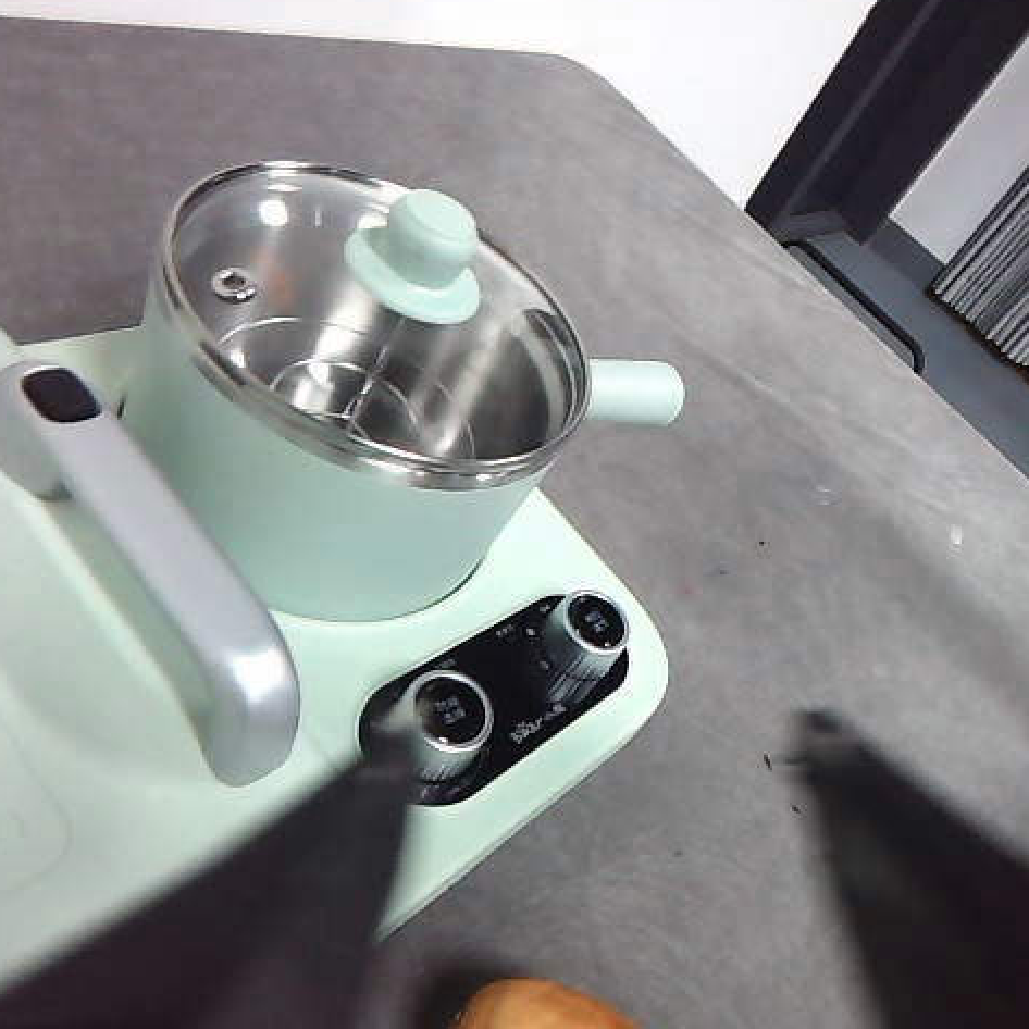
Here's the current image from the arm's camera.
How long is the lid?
15.2 centimetres.
